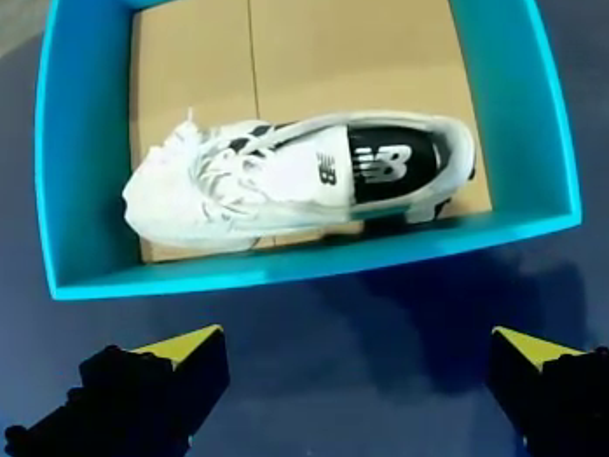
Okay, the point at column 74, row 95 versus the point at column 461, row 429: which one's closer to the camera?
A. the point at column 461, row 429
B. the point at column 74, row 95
B. the point at column 74, row 95

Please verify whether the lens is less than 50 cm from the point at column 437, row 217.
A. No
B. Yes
B. Yes

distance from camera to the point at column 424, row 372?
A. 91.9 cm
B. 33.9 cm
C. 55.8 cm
B. 33.9 cm

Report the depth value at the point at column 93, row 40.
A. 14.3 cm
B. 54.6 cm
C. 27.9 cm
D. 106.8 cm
C. 27.9 cm

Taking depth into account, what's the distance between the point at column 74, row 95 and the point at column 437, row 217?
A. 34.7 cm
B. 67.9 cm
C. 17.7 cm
A. 34.7 cm

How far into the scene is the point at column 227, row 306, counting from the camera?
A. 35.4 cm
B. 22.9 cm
A. 35.4 cm

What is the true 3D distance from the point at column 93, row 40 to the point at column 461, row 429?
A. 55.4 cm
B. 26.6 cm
A. 55.4 cm

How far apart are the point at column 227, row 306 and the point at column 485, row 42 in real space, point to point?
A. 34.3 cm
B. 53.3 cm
A. 34.3 cm

